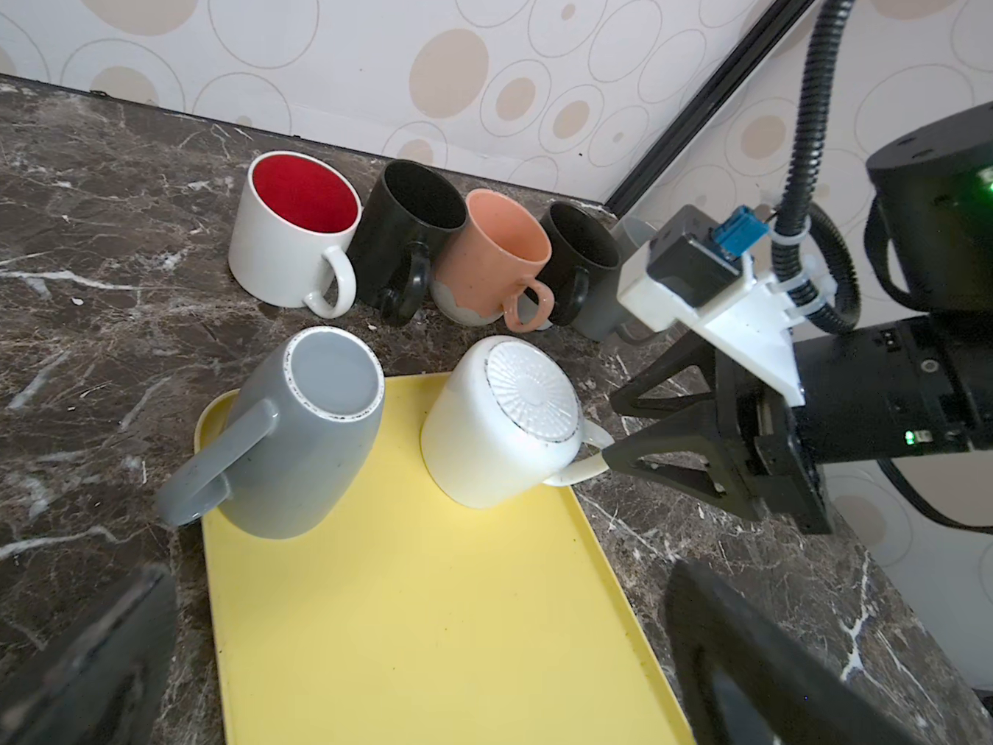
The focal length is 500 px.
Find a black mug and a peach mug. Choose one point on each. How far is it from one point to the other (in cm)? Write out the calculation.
Black mug: at (387, 261), depth ≈ 40.4 cm
Peach mug: at (490, 264), depth ≈ 42.0 cm
Difference across the image ≈ 8.6 cm
Depth difference = 42.0 - 40.4 = 1.6 cm
Distance = √(difference across the image² + depth difference²) = √(8.6² + 1.6²) = 8.7 cm
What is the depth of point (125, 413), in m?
0.29
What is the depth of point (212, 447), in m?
0.23
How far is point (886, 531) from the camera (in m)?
0.60
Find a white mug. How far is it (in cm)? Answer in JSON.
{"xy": [505, 433], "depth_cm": 29.3}
